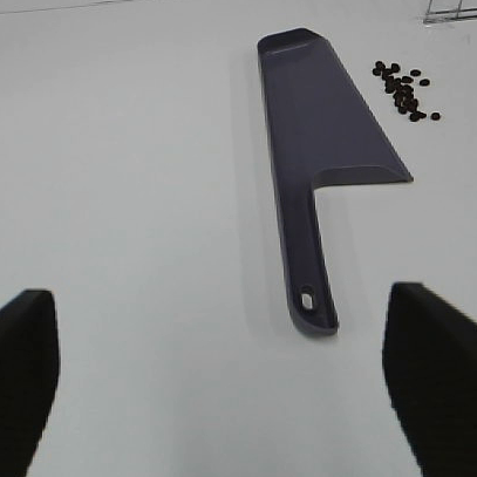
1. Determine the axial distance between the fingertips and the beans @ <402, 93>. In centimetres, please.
Estimated 39.2 cm.
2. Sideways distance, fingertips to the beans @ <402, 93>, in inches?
Estimate: 6.5 in to the right.
